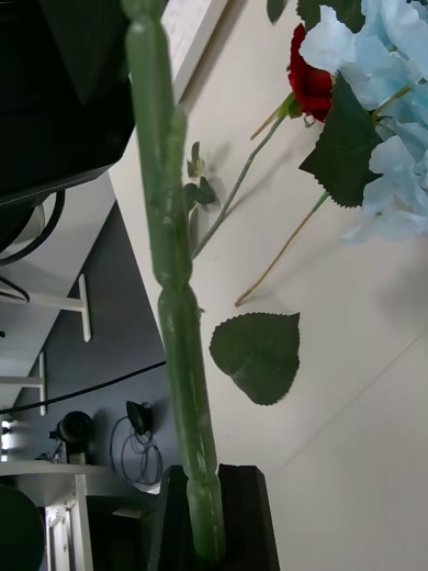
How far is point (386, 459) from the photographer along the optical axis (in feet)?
1.01

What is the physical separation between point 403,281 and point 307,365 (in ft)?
0.36

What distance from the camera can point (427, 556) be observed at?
277 millimetres

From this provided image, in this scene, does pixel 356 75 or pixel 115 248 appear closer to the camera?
pixel 356 75

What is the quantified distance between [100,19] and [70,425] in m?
2.80

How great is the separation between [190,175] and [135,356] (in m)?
1.85

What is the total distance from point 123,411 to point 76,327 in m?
1.04

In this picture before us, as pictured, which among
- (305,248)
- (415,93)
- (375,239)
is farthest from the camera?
(305,248)

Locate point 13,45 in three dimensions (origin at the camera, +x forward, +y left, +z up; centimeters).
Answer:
(10.3, 5.0, 6.0)

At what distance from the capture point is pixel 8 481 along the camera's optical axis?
18.92 inches

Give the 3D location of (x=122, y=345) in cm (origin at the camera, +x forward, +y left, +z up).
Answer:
(248.4, 52.5, -34.1)

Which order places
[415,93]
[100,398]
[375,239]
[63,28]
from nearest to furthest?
[63,28], [415,93], [375,239], [100,398]

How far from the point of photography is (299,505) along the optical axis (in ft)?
1.20

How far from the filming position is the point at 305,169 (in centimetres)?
22.6

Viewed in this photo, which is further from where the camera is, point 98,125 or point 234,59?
point 234,59

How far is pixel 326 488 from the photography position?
346 mm

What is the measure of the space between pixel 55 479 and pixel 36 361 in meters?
3.46

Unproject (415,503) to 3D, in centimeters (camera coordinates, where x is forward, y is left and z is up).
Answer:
(28.8, -13.1, -14.2)

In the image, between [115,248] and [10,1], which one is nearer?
[10,1]

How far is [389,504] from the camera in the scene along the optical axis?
0.30 meters

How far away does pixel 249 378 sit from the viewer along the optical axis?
421 mm

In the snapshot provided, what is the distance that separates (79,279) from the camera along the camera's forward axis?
323.8cm

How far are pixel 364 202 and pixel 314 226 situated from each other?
0.14m
